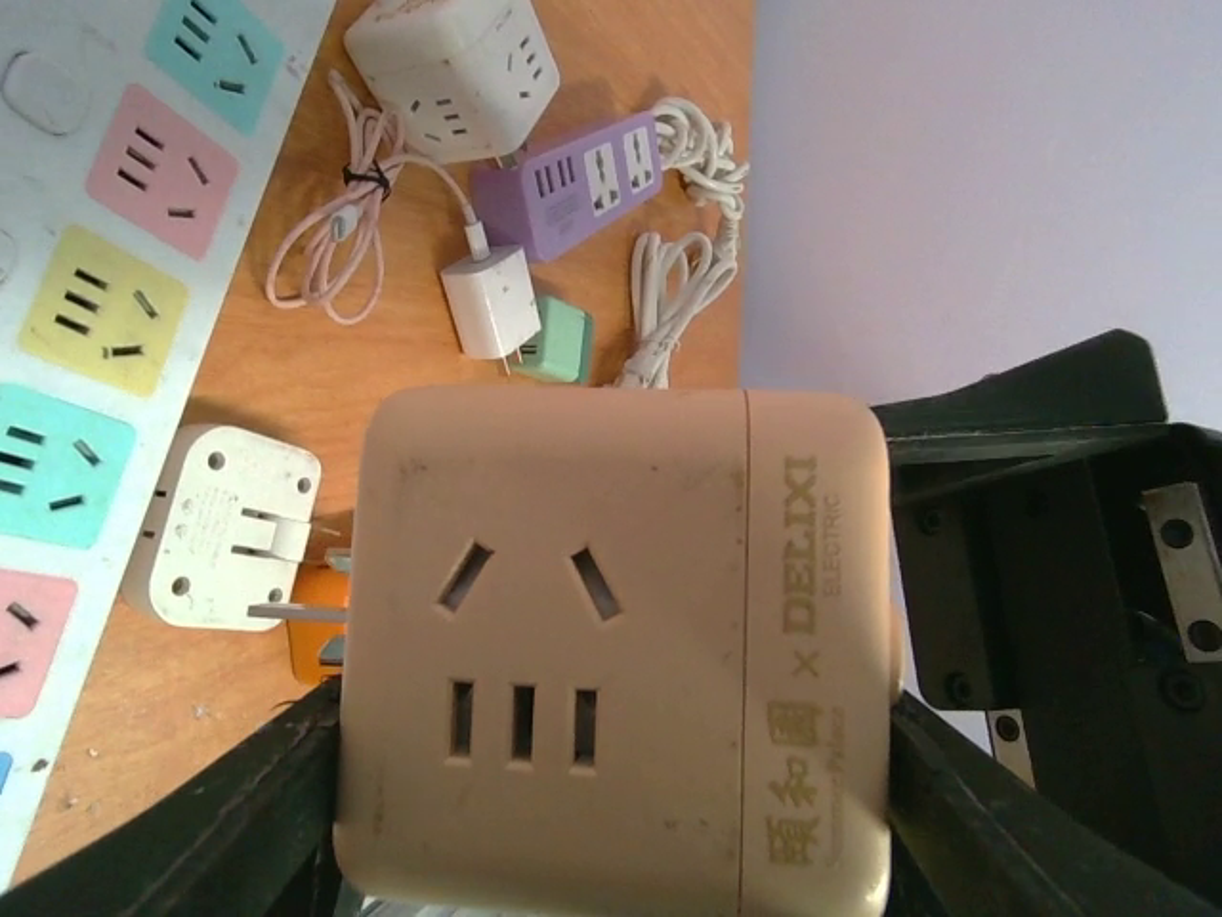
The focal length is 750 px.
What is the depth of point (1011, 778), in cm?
6.8
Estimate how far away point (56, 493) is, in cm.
18.2
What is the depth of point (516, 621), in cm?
7.7
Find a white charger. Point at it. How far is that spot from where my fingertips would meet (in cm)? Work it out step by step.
Where the fingertips would meet: at (610, 717), depth ≈ 9.5 cm
White charger: at (222, 539), depth ≈ 23.9 cm
Ahead = object depth - fingertip depth = 23.9 - 9.5 = 14.4 cm
Right of the fingertips ≈ -12.4 cm
Down from the fingertips ≈ -0.6 cm
Straight-line distance = √(ahead² + right² + down²) = √(14.4² + (-12.4)² + (-0.6)²) = 19.0 cm
